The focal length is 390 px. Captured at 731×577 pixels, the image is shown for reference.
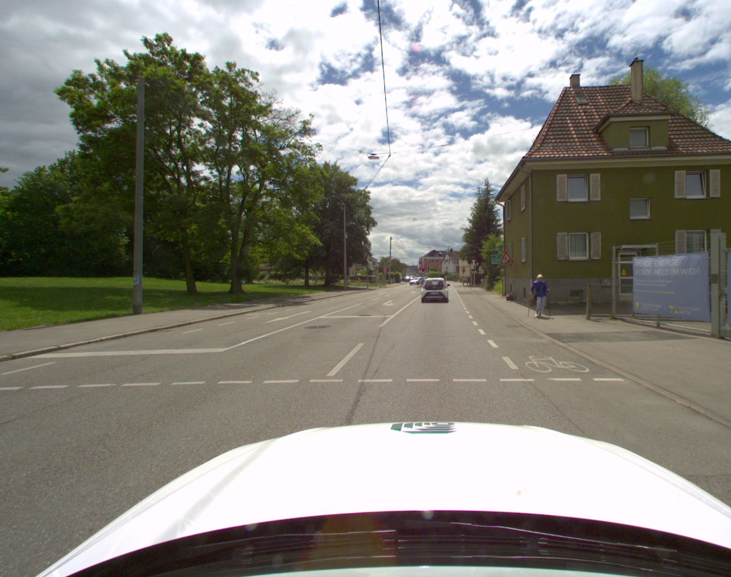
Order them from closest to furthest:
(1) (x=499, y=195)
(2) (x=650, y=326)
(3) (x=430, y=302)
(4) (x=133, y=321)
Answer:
(2) (x=650, y=326) < (4) (x=133, y=321) < (3) (x=430, y=302) < (1) (x=499, y=195)

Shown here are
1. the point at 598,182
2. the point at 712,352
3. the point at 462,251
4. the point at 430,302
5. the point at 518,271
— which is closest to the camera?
the point at 712,352

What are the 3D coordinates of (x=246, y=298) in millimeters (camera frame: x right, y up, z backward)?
(-7596, -629, -27024)

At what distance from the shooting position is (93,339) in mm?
11708

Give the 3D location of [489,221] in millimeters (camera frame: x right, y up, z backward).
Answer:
(21871, 11610, -64891)

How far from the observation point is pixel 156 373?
709 cm

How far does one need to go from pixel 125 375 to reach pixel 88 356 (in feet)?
10.2

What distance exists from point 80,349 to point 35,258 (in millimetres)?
51375

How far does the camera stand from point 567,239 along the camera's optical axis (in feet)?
55.1

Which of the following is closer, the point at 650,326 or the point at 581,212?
the point at 650,326

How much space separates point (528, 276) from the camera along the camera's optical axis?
62.4 ft

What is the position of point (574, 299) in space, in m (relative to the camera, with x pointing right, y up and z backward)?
(9.97, -0.53, -17.33)

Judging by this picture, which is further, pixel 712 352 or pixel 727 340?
pixel 727 340

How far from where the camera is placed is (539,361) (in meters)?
6.62

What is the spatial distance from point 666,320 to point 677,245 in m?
7.60

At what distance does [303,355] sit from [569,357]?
5189 millimetres

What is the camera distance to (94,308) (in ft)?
63.3

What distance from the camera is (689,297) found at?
8.73 m

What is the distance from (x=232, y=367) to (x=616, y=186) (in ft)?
59.0

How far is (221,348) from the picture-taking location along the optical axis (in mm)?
9378

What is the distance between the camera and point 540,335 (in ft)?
31.8

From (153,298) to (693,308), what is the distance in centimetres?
2530
